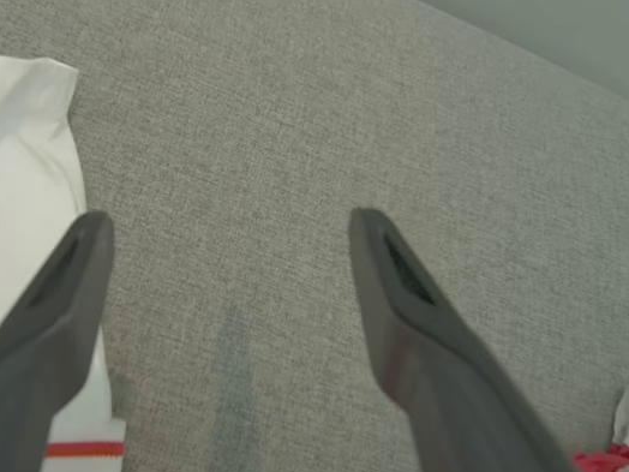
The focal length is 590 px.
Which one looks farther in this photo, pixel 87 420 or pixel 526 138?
pixel 526 138

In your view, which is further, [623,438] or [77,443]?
[623,438]

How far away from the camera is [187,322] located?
0.631 feet

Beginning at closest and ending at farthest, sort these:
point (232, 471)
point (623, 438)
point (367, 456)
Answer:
1. point (232, 471)
2. point (367, 456)
3. point (623, 438)

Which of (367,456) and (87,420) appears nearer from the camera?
(87,420)

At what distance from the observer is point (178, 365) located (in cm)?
18.8

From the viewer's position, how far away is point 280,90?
0.235 metres

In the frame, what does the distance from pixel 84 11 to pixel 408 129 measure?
141 millimetres

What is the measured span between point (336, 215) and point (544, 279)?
9.6 cm

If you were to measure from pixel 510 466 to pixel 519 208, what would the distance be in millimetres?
215

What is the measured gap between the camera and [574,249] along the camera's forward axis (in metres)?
0.280

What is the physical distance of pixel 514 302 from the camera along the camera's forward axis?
256 millimetres

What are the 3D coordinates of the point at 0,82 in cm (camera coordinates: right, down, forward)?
(-8.2, -4.0, 14.2)

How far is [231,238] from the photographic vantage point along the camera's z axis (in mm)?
207

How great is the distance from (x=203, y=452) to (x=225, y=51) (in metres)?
0.147

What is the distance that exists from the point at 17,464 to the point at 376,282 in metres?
0.057

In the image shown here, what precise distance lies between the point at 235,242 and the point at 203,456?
0.069 meters

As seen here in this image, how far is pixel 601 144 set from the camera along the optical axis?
0.314 metres

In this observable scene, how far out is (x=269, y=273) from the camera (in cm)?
21.0

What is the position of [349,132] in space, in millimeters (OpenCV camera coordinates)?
(14, -42, 245)

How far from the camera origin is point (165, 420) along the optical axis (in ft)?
0.598

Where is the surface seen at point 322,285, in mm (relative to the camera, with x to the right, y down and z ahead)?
(2, 17, 218)

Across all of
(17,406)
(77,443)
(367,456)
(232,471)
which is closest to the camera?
(17,406)
